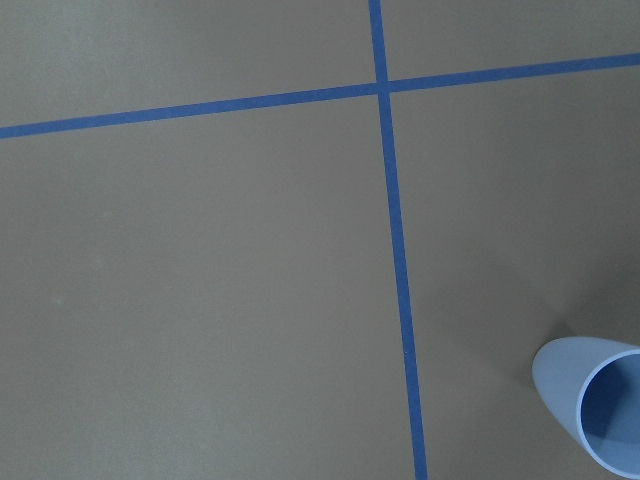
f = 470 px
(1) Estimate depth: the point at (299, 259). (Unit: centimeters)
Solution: 39.9 centimeters.
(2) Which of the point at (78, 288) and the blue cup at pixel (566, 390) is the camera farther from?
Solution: The point at (78, 288).
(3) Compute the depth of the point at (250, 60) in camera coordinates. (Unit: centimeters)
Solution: 40.3 centimeters.
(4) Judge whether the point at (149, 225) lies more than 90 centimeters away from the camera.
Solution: No.
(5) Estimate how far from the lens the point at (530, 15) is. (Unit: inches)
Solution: 15.3 inches.
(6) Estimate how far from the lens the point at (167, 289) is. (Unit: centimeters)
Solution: 40.5 centimeters.
